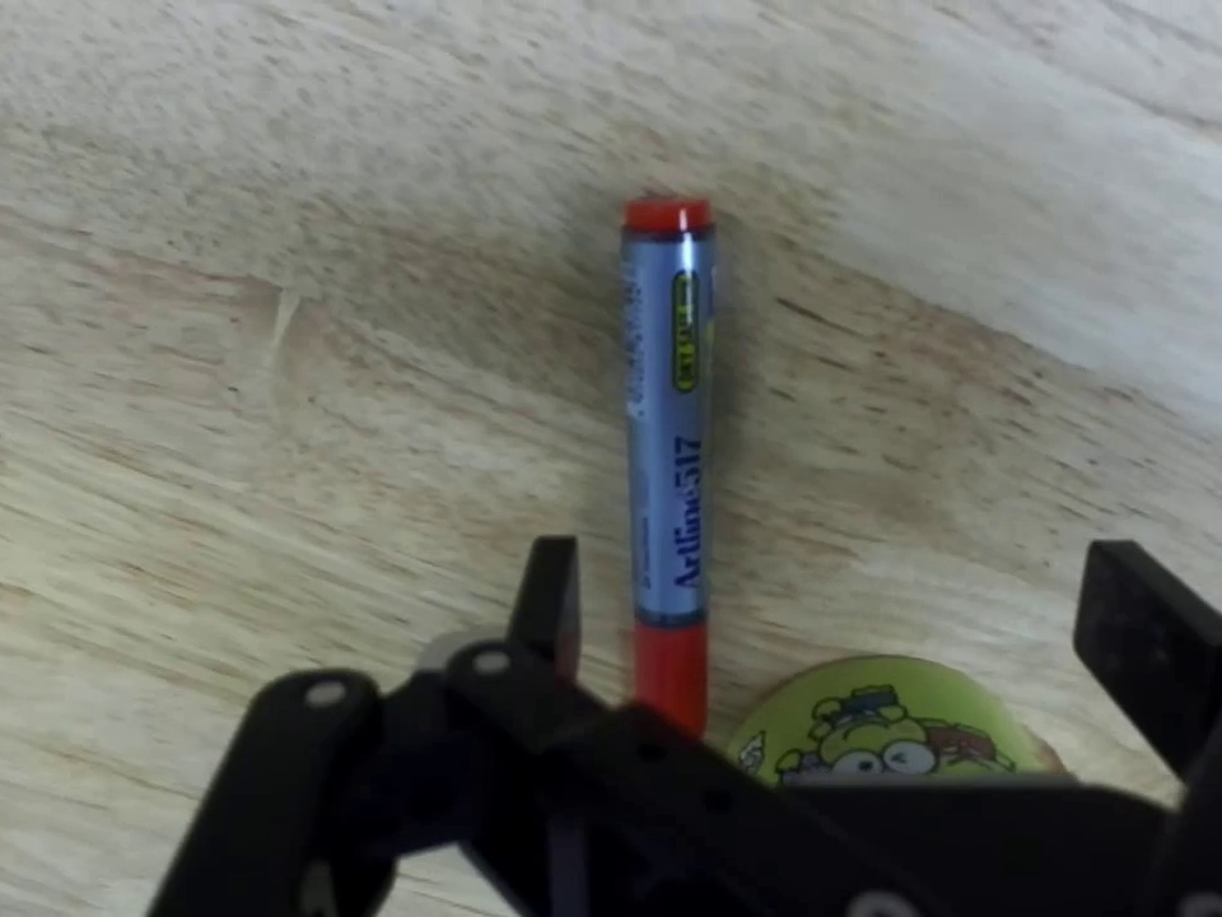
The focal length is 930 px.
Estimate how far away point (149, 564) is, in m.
0.227
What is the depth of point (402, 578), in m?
0.228
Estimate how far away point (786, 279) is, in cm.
20.1
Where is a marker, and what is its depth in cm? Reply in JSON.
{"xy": [670, 252], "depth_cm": 18.0}
